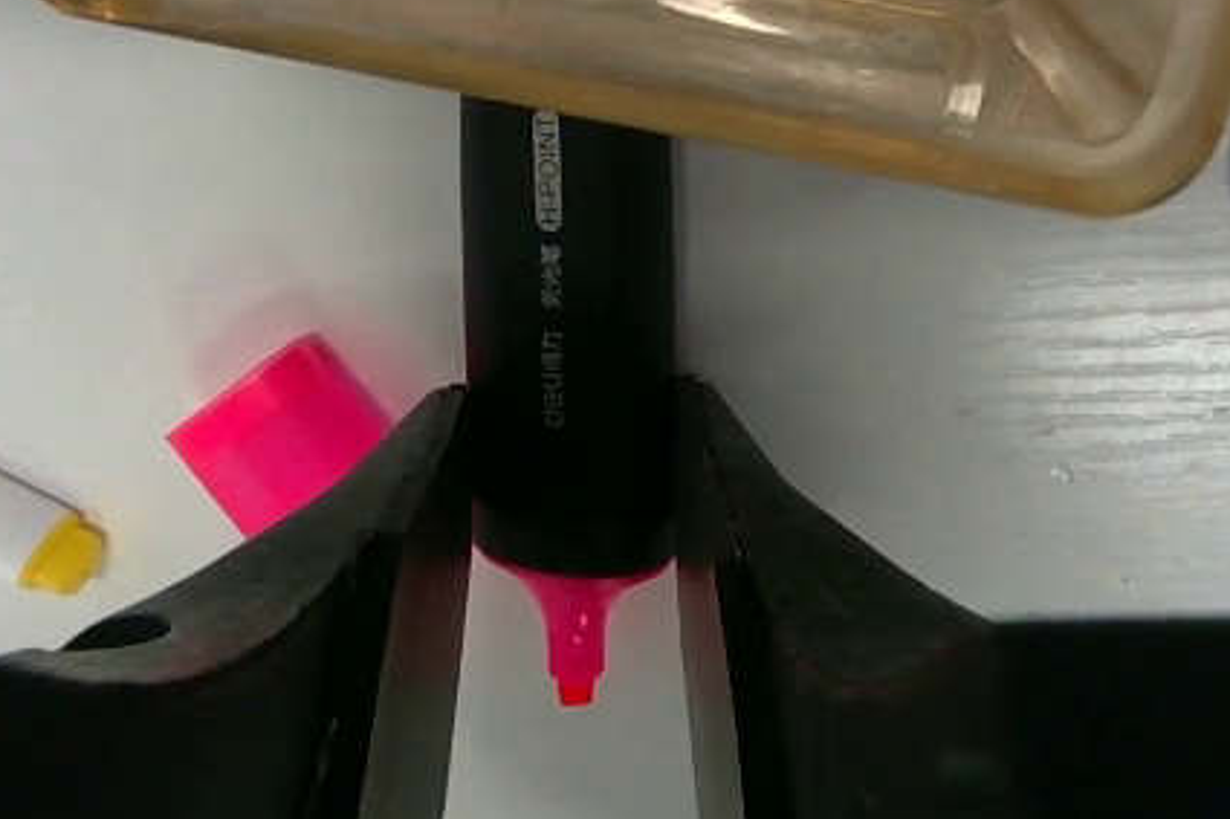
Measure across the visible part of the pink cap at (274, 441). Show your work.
True size ≈ 2.5 cm
Edge pixels: (210, 491), (357, 379)
Apparent size = √((357 - 210)² + (491 - 379)²) = 185 px
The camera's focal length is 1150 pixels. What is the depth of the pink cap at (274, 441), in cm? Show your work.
Distance from the camera = focal length · true size / apparent size = 1150 · 2.5 / 185 = 15.5 cm
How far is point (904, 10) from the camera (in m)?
0.128
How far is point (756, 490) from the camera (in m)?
0.104
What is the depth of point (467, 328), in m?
0.144
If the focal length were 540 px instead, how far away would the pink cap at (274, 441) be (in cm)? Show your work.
Distance from the camera = focal length · true size / apparent size = 540 · 2.5 / 185 = 7.3 cm
